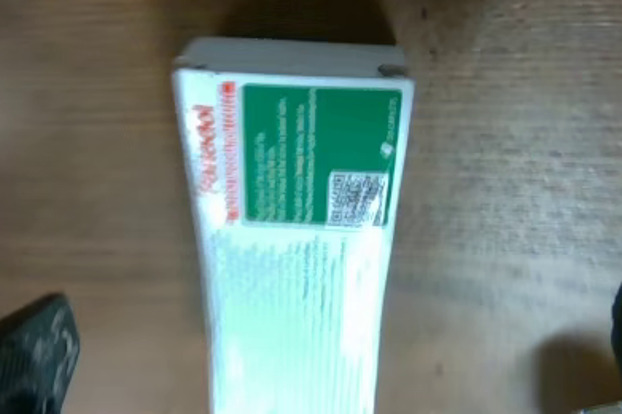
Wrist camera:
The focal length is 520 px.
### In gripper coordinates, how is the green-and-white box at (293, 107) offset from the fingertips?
Left 0.006 metres, up 0.030 metres, forward 0.030 metres.

